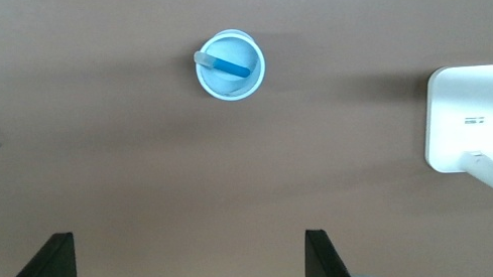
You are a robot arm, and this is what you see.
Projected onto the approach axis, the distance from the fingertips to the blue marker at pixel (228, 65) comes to 40.6 cm.
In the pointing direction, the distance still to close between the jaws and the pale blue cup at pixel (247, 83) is 40.5 cm.
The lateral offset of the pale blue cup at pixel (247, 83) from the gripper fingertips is 6.0 cm right.
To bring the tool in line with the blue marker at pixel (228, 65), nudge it right.
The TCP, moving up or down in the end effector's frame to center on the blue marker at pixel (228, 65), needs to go 5.5 cm up.
